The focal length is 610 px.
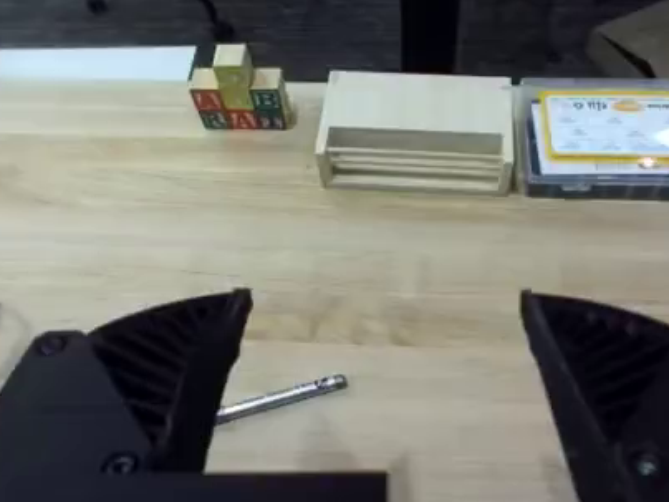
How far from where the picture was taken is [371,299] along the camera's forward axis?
53.6 cm

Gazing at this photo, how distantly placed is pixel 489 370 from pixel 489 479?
0.086m

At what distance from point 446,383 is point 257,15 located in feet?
6.464

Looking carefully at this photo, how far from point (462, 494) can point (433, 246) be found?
218 mm

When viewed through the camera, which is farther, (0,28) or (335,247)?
(0,28)

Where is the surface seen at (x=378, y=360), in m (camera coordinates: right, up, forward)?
(0.037, -0.091, 0.505)

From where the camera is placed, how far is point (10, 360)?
0.541m

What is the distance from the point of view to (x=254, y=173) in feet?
2.051

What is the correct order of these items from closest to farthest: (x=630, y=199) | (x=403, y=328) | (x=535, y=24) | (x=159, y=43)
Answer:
1. (x=403, y=328)
2. (x=630, y=199)
3. (x=535, y=24)
4. (x=159, y=43)

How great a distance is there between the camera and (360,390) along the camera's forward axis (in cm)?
49.3

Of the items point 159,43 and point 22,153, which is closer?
point 22,153

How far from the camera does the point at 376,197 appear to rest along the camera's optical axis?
59.4 centimetres

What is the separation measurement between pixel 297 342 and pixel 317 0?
1941 millimetres

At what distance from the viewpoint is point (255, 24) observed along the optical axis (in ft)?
7.055

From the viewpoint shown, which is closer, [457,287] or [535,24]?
[457,287]

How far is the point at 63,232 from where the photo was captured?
608 mm

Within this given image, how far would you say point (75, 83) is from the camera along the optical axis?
28.34 inches

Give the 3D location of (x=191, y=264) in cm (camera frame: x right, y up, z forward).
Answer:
(-13.2, -1.2, 57.4)

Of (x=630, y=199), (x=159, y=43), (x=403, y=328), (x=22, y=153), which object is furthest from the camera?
(x=159, y=43)

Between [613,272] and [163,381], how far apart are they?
0.480m

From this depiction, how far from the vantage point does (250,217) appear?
59.5 centimetres

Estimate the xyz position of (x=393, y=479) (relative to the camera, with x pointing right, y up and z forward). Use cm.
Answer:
(4.5, -17.2, 45.5)

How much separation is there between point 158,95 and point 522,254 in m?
0.438
